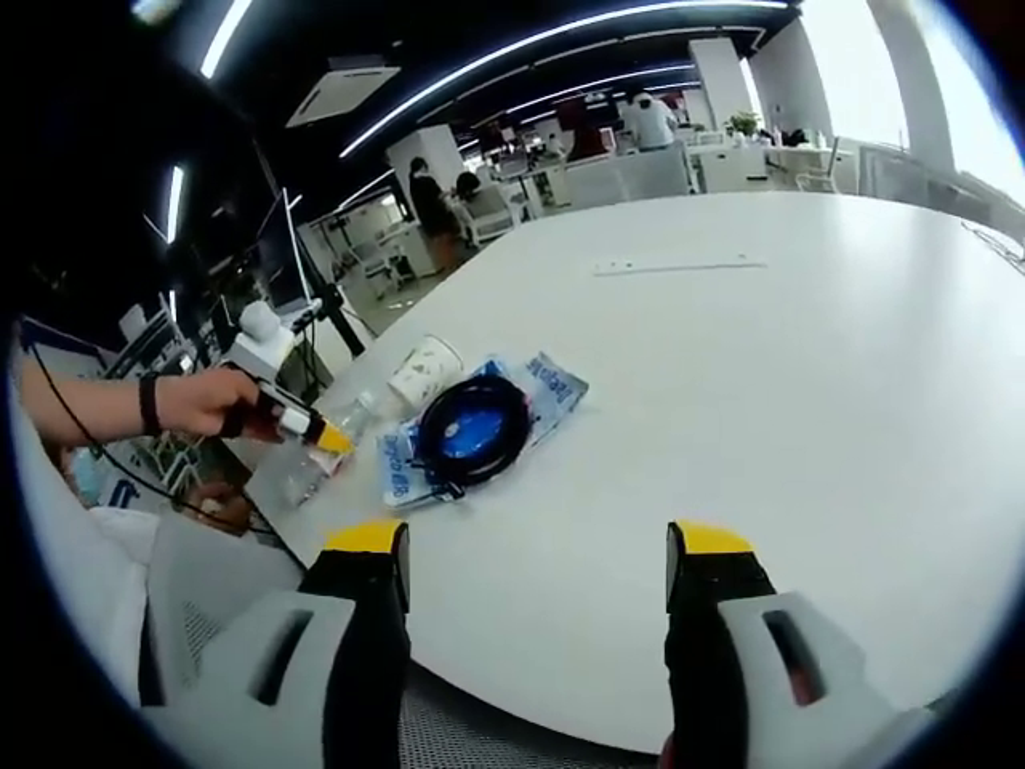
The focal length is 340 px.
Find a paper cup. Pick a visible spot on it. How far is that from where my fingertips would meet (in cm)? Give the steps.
Where the fingertips would meet: pixel (556, 512), depth ≈ 12.8 cm
Paper cup: pixel (433, 367), depth ≈ 38.8 cm
Ahead = object depth - fingertip depth = 38.8 - 12.8 = 26.0 cm
Right of the fingertips ≈ -12.3 cm
Down from the fingertips ≈ -6.4 cm
Distance = √(ahead² + right² + down²) = √(26.0² + (-12.3)² + (-6.4)²) = 29.5 cm
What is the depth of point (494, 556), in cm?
22.1
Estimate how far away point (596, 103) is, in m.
2.527
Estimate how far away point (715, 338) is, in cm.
32.7
